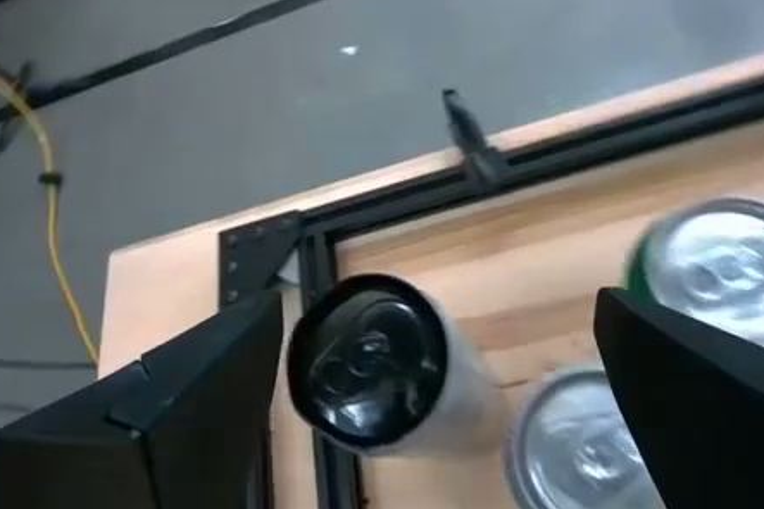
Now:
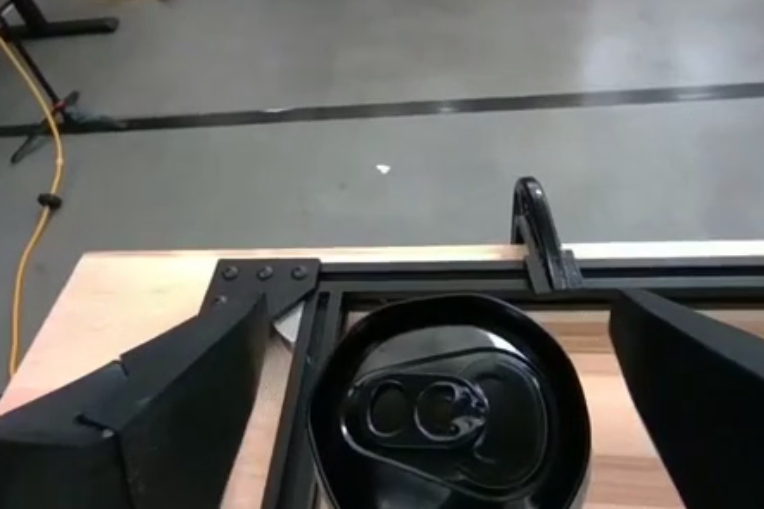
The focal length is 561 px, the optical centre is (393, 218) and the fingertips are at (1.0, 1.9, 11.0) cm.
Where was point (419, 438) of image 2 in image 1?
[358, 381]
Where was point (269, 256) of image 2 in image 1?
[258, 216]
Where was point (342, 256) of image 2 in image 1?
[316, 198]
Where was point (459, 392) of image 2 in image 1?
[370, 345]
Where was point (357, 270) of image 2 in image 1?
[329, 210]
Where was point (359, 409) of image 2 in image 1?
[319, 380]
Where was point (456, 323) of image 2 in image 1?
[366, 290]
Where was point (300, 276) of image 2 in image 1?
[286, 230]
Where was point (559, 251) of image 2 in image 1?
[485, 149]
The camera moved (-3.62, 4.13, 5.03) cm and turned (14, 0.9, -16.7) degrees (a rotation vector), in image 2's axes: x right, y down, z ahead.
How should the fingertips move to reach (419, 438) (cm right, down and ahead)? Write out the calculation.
Same point in image 1: (358, 381)
Lens distortion: small
Corrected for the turn = (358, 381) rotated by (-14, -0.9, 16.7) degrees = (273, 522)
Disparity in x = 273 - 419 = -146 px
Pixels from centre = 273 - 393 = -120 px
Depth = (focal length * move right - pixels from centre * move ahead) / disparity = (561 * (-3.62) - (-120) * 5.03) / (-146) = (-2030.82 - (-603.6)) / (-146) = -1427.22 / (-146) = 9.8 cm
Right of the camera = (x - centre x) * depth / focal length = (419 - 393) * 9.8 / 561 = 0.5 cm
Down from the camera = (y - centre y) * depth / focal length = (438 - 218) * 9.8 / 561 = 3.8 cm
From the fingertips = (right, down, depth) - fingertips = (0.5, 3.8, 9.8) - (1.0, 1.9, 11.0) = (-0.5, 1.9, -1.2) cm
If I closed now, would that point be between the fingertips? maybe
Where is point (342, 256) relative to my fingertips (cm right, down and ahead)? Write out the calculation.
Same point in image 1: (316, 198)
Lens distortion: small
Corrected for the turn = (316, 198) rotated by (-14, -0.9, 16.7) degrees = (295, 312)
Disparity in y = 312 - 256 = 56 px
Pixels from centre = 312 - 218 = 94 px
Depth = (focal length * move down - pixels from centre * move ahead) / disparity = (561 * 4.13 - 94 * 5.03) / 56 = (2316.93 - 472.82) / 56 = 1844.11 / 56 = 32.9 cm
Right of the camera = (x - centre x) * depth / focal length = (342 - 393) * 32.9 / 561 = -3.0 cm
Down from the camera = (y - centre y) * depth / focal length = (256 - 218) * 32.9 / 561 = 2.2 cm
From the fingertips = (right, down, depth) - fingertips = (-3.0, 2.2, 32.9) - (1.0, 1.9, 11.0) = (-4.0, 0.3, 21.9) cm
If I closed now, would that point be between the fingertips? no
